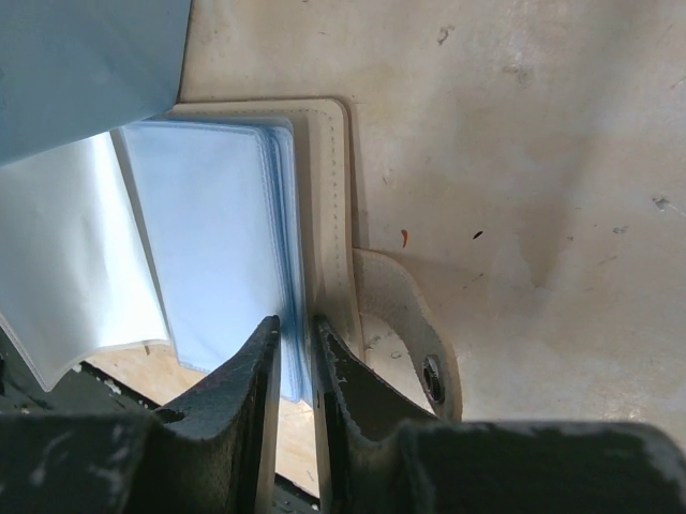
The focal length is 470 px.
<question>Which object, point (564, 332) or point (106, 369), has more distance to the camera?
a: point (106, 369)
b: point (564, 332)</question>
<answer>a: point (106, 369)</answer>
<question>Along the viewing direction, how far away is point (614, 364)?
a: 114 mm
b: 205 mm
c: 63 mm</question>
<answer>a: 114 mm</answer>
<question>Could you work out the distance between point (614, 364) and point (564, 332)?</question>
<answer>13 mm</answer>
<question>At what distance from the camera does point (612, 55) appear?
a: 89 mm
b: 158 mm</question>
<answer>a: 89 mm</answer>
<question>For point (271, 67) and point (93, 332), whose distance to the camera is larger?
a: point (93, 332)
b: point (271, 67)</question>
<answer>a: point (93, 332)</answer>
